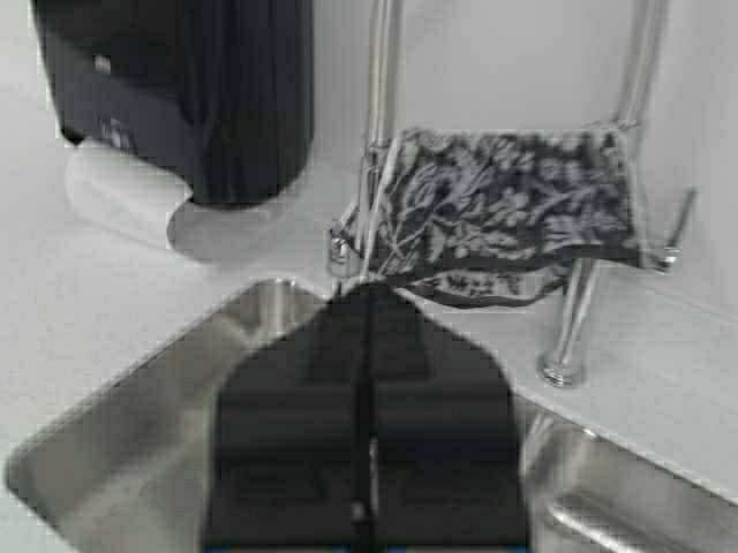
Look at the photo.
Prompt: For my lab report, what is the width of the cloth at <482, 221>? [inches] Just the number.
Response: 8.2

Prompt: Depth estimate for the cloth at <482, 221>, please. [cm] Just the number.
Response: 60.9

